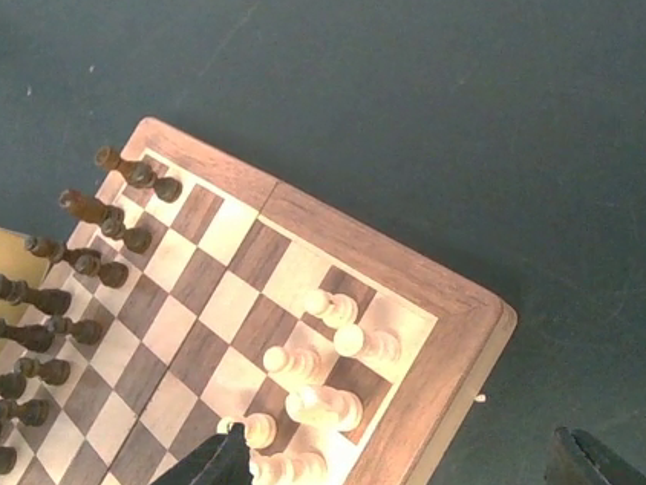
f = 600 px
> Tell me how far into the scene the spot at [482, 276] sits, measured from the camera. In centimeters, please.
Roughly 27.0 centimeters.
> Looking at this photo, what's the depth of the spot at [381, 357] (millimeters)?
Approximately 247 millimeters.
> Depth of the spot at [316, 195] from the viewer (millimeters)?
I'd say 341 millimeters.
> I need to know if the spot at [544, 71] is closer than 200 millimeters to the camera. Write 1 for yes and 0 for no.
0
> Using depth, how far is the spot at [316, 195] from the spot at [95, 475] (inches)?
About 7.5 inches apart.
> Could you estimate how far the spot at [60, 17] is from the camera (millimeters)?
Looks like 593 millimeters.
